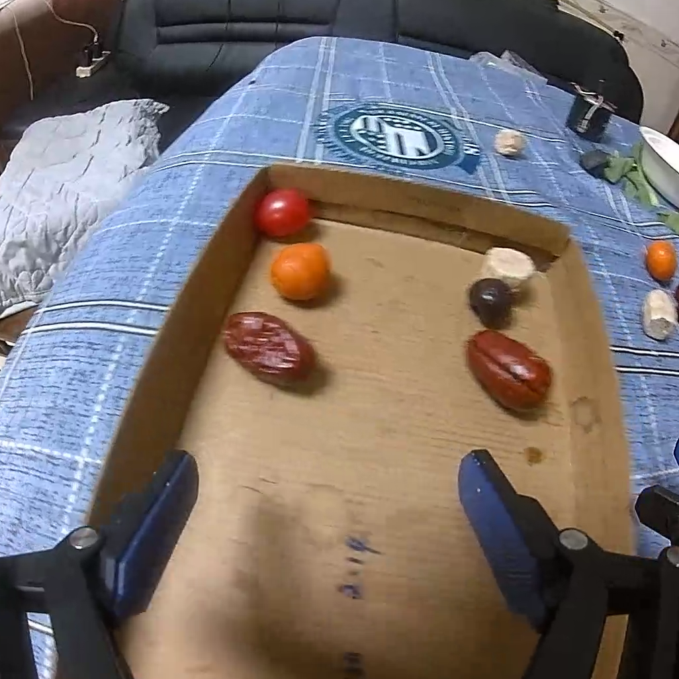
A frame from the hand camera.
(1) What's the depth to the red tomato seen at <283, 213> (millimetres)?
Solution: Roughly 222 millimetres.
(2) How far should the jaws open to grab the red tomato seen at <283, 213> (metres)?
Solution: Roughly 0.032 metres.
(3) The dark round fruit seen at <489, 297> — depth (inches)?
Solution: Roughly 7.9 inches.
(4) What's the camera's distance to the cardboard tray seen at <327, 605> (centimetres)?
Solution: Roughly 13.2 centimetres.
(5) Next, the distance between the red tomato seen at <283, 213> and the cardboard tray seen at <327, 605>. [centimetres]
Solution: Roughly 19.7 centimetres.
